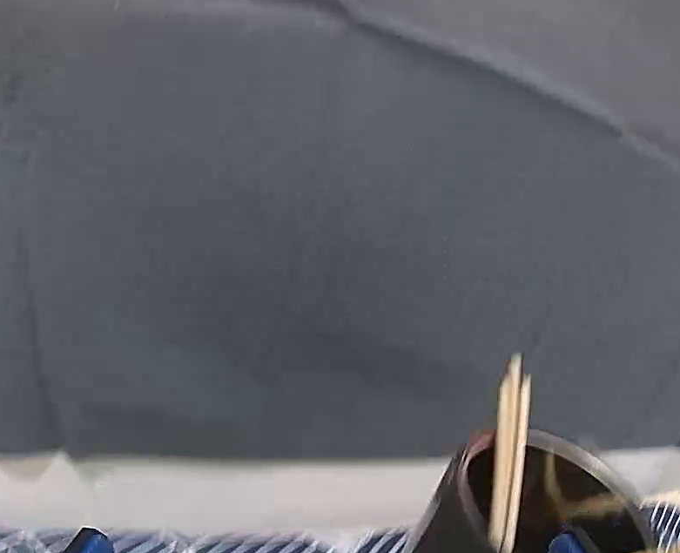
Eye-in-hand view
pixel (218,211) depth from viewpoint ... 29 cm
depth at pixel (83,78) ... 24 cm
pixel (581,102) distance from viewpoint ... 32 cm
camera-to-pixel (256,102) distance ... 27 cm
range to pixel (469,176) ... 32 cm
